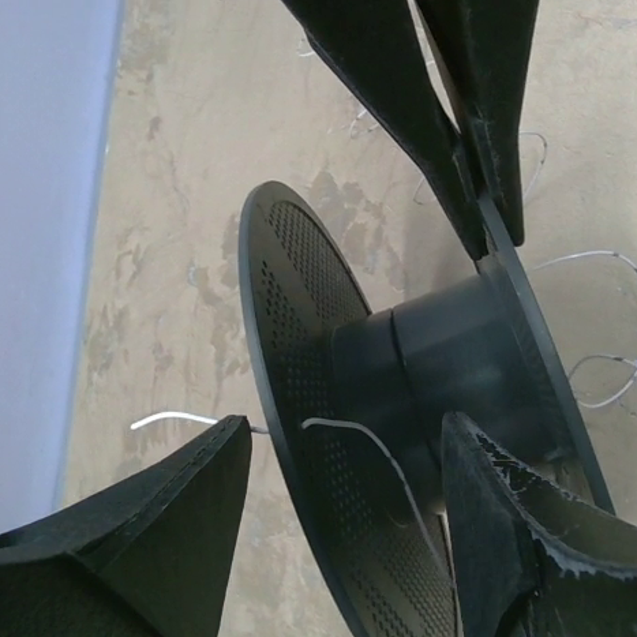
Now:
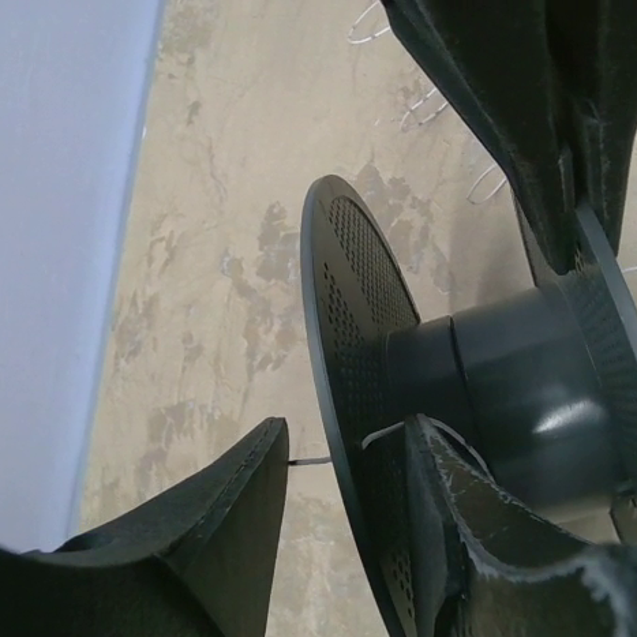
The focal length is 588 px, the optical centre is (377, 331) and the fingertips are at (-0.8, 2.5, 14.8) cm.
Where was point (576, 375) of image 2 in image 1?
[507, 359]
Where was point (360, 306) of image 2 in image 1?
[303, 301]
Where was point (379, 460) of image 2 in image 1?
[312, 443]
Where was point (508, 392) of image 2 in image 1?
[444, 377]
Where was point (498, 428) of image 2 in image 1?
[435, 411]
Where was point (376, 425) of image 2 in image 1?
[312, 413]
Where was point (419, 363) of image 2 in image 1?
[365, 354]
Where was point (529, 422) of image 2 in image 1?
[466, 403]
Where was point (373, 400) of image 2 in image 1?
[315, 388]
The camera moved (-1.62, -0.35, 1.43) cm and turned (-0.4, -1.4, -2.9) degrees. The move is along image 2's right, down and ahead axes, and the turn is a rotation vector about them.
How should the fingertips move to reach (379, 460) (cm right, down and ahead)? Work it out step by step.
Same point in image 1: (312, 443)
Lens distortion: small
Without the rotation = (312, 443) rotated by (0.4, 1.4, 2.9) degrees = (321, 435)
Shift in x = 321 − 379 = -58 px
Pixels from centre = 321 − 377 = -56 px
Depth = (focal length × move right − pixels from centre × move ahead) / shift = (588 × (-1.62) − (-56) × 1.43) / (-58) = (-952.56 − (-80.08)) / (-58) = -872.48 / (-58) = 15.0 cm
Right of the camera = (x − centre x) × depth / focal length = (379 − 377) × 15.0 / 588 = 0.1 cm
Down from the camera = (y − centre y) × depth / focal length = (460 − 331) × 15.0 / 588 = 3.3 cm
Offset = (right, down, depth) − fingertips = (0.1, 3.3, 15.0) − (-0.8, 2.5, 14.8) = (0.9, 0.8, 0.2) cm
Would the fingertips close on that exact spot? yes
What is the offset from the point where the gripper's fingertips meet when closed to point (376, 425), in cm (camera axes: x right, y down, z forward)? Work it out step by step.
Same point in image 1: (312, 413)
Lens distortion: small
Without the rotation = (312, 413) rotated by (0.4, 1.4, 2.9) degrees = (323, 406)
Shift in x = 323 − 376 = -53 px
Pixels from centre = 323 − 377 = -54 px
Depth = (focal length × move right − pixels from centre × move ahead) / shift = (588 × (-1.62) − (-54) × 1.43) / (-53) = (-952.56 − (-77.22)) / (-53) = -875.34 / (-53) = 16.5 cm
Right of the camera = (x − centre x) × depth / focal length = (376 − 377) × 16.5 / 588 = 0.0 cm
Down from the camera = (y − centre y) × depth / focal length = (425 − 331) × 16.5 / 588 = 2.6 cm
Offset = (right, down, depth) − fingertips = (0.0, 2.6, 16.5) − (-0.8, 2.5, 14.8) = (0.8, 0.1, 1.7) cm
Would the fingertips close on that exact spot? maybe
